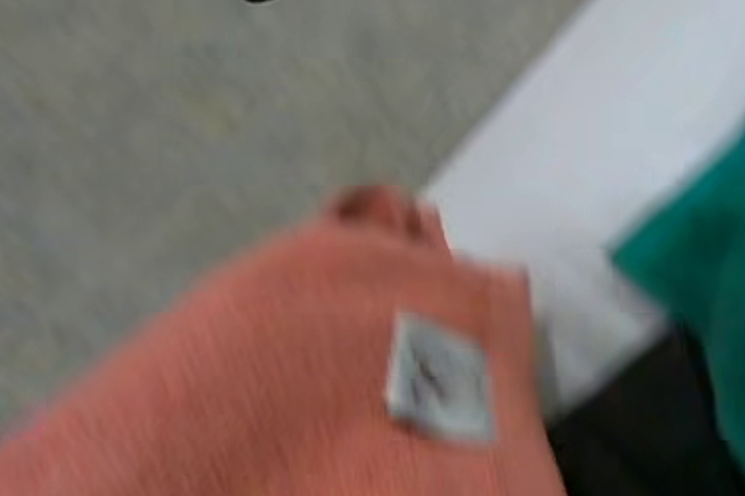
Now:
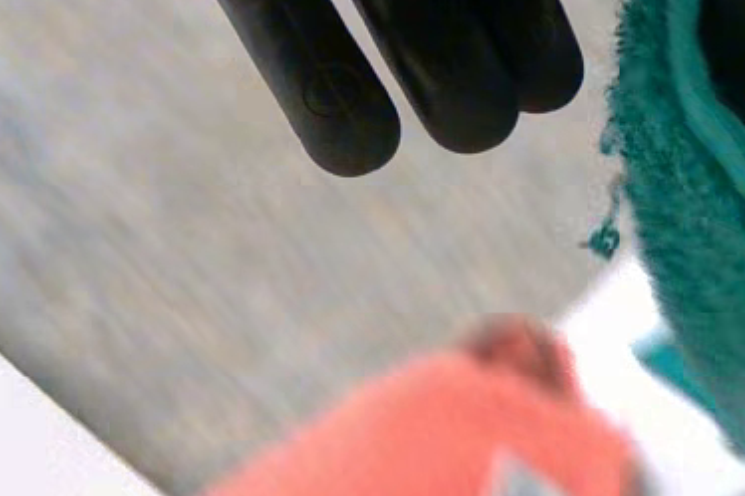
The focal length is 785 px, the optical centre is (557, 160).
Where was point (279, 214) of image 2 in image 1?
[64, 113]
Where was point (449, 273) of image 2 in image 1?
[281, 165]
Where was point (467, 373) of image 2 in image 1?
[344, 237]
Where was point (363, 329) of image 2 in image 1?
[186, 237]
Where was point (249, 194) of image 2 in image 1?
[21, 91]
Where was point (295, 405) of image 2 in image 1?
[114, 331]
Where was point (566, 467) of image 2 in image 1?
[467, 313]
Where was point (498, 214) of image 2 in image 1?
[331, 94]
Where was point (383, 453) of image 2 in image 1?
[257, 319]
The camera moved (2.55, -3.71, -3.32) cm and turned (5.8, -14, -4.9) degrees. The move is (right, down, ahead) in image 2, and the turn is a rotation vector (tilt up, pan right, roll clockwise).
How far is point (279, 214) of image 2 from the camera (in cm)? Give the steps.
In image 1: (64, 113)
Lens distortion: small
With the camera's turn undone = (64, 113) rotated by (-5.8, 14, 4.9) degrees = (303, 164)
Shift in y = 164 − 214 = -50 px
Pixels from centre = 164 − 160 = 4 px
Depth = (focal length × move down − pixels from centre × move ahead) ÷ shift = (785 × (-3.71) − 4 × (-3.32)) ÷ (-50) = (-2912.35 − (-13.28)) ÷ (-50) = -2899.07 ÷ (-50) = 58.0 cm
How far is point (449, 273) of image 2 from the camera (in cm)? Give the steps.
In image 1: (281, 165)
Lens distortion: small
With the camera's turn undone = (281, 165) rotated by (-5.8, 14, 4.9) degrees = (480, 228)
Shift in y = 228 − 273 = -45 px
Pixels from centre = 228 − 160 = 68 px
Depth = (focal length × move down − pixels from centre × move ahead) ÷ shift = (785 × (-3.71) − 68 × (-3.32)) ÷ (-45) = (-2912.35 − (-225.76)) ÷ (-45) = -2686.59 ÷ (-45) = 59.7 cm
